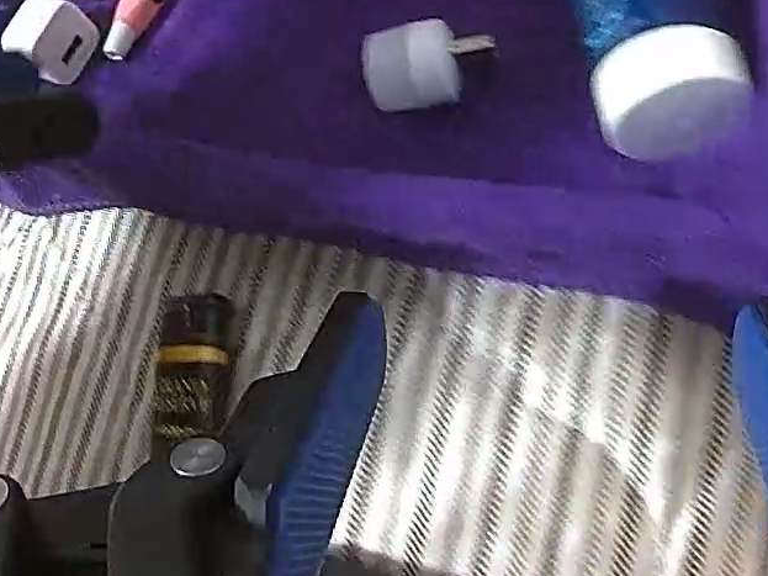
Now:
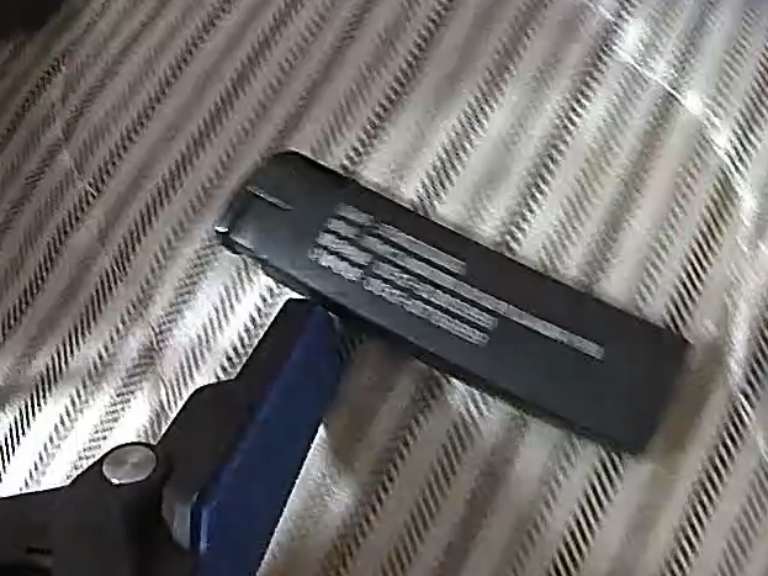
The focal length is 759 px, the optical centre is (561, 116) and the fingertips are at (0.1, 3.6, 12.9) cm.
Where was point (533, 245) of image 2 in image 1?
[496, 575]
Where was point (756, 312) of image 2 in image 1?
out of view
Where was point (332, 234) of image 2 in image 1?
out of view
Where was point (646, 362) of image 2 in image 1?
out of view
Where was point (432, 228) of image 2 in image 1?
out of view
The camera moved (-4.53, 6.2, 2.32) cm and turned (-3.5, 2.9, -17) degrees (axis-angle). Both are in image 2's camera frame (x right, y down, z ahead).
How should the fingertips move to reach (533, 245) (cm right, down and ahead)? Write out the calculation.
Match in image 1: (496, 575)
Lens distortion: too large to triangulate
Depth by eye ~ 12.9 cm
Right of the camera = (x - centre x) * depth / focal length = (533 - 561) * 12.9 / 759 = -0.5 cm
Down from the camera = (y - centre y) * depth / focal length = (245 - 116) * 12.9 / 759 = 2.2 cm
Offset = (right, down, depth) - fingertips = (-0.5, 2.2, 12.9) - (0.1, 3.6, 12.9) = (-0.6, -1.4, 0.0) cm
Would the fingertips close on that exact spot? maybe
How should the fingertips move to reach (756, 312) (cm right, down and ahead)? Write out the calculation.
Match in image 1: out of view, so can't triangulate
Depth by eye ~ 12.3 cm
Right of the camera ~ 3.3 cm
Down from the camera ~ 3.3 cm
Offset = (right, down, depth) - fingertips = (3.3, 3.3, 12.3) - (0.1, 3.6, 12.9) = (3.2, -0.3, -0.6) cm
Would the fingertips close on that exact spot? maybe
